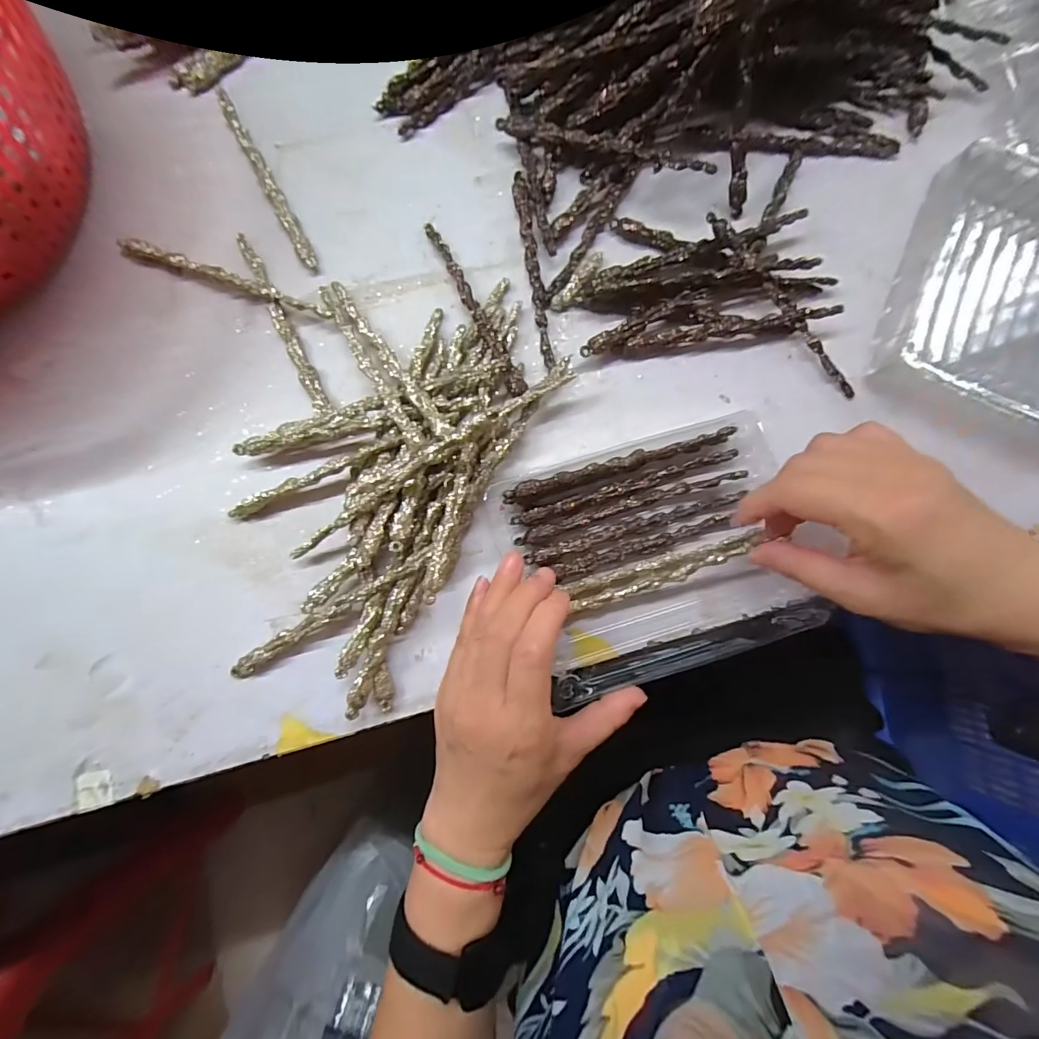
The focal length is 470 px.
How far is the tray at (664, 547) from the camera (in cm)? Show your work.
Endpoints: (514, 545), (773, 467)
True size: about 17.0 cm
Size in the image = sqrt((773 - 514)^2 + (545 - 467)^2) = 270 px
Depth = focal length * true size / size in the image = 470 * 17.0 / 270 = 29.6 cm
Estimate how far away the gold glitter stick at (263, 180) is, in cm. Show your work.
Endpoints: (219, 88), (317, 274)
True size: about 14.7 cm
Size in the image = sqrt((317 - 219)^2 + (274 - 88)^2) = 210 px
Depth = focal length * true size / size in the image = 470 * 14.7 / 210 = 32.9 cm
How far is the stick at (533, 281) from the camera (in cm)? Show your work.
Endpoints: (517, 170), (551, 368)
True size: about 13.9 cm
Size in the image = sqrt((551 - 517)^2 + (368 - 170)^2) = 201 px
Depth = focal length * true size / size in the image = 470 * 13.9 / 201 = 32.5 cm
